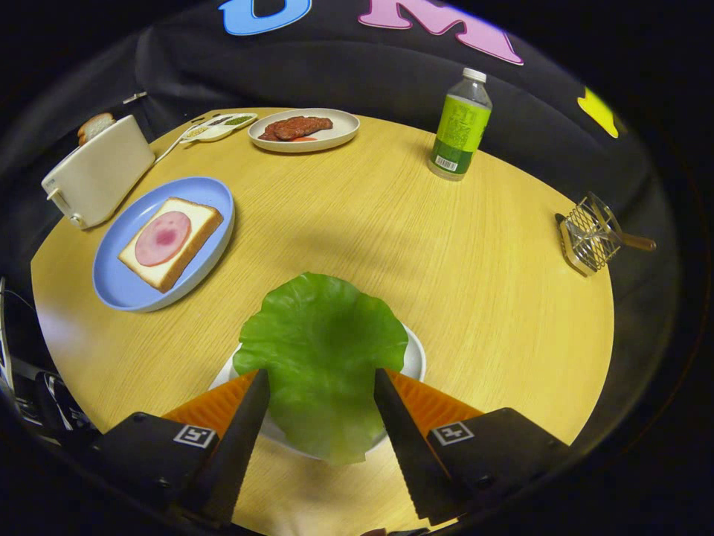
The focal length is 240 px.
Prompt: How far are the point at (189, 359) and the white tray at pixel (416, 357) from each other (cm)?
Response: 19.5 cm

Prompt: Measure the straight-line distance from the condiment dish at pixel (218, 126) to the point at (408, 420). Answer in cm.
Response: 64.3 cm

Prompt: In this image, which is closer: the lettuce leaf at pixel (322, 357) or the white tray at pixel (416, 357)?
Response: the lettuce leaf

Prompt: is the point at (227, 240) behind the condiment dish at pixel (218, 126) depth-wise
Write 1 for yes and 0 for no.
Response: 0

